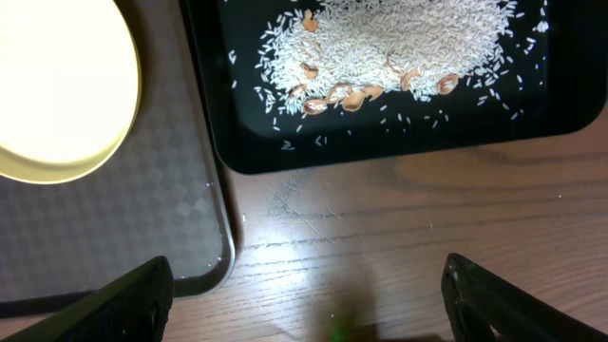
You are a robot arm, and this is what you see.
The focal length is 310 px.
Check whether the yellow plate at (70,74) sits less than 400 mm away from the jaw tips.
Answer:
yes
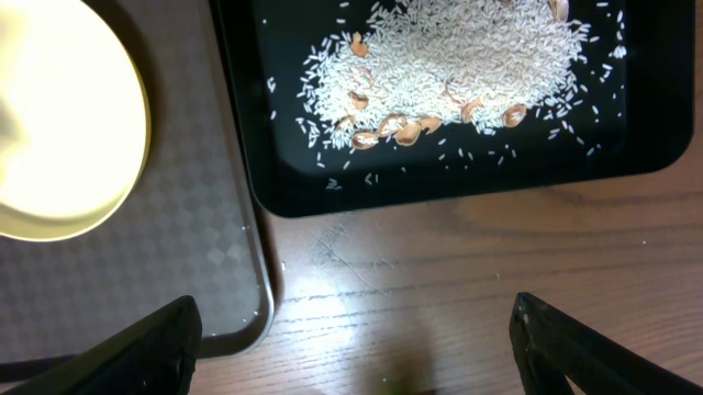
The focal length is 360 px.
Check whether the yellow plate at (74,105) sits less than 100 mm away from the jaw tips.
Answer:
no
